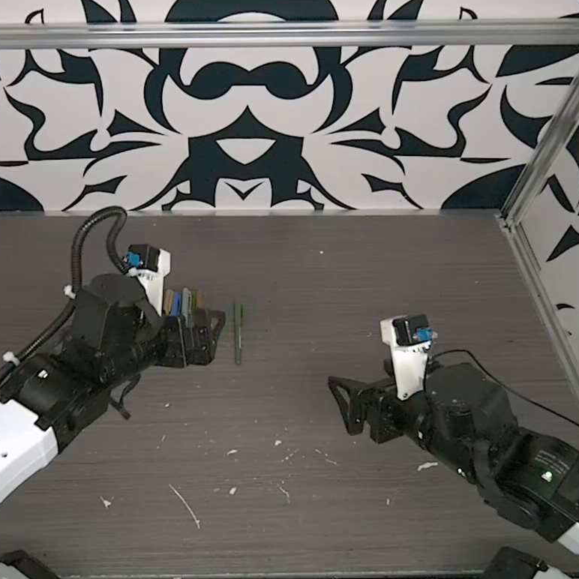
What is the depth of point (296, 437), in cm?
92.5
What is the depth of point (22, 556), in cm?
68.3
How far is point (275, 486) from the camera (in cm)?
87.1
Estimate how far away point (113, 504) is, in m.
0.854
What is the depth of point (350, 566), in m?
0.797
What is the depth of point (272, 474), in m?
0.883
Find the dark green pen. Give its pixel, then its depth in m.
(265, 318), 1.074 m
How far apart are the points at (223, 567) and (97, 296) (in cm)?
47.5
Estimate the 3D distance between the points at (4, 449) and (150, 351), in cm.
20.2
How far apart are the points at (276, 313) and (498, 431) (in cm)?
58.0
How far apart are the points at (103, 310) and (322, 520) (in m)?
0.514
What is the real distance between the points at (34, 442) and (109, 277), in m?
0.179
